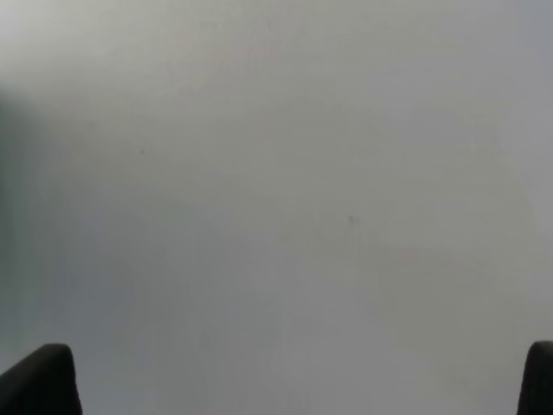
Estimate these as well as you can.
Query: Estimate the distance between the camera and point (534, 293). (in cm)
Result: 18.3 centimetres
Query: Estimate the camera's range to point (126, 60). (in cm)
Result: 22.4 centimetres
Query: What's the camera's distance to point (92, 238), in cm?
Result: 24.0 centimetres
Query: Where along the depth axis is point (153, 329), counting from the camera, in cm?
Result: 23.5 centimetres
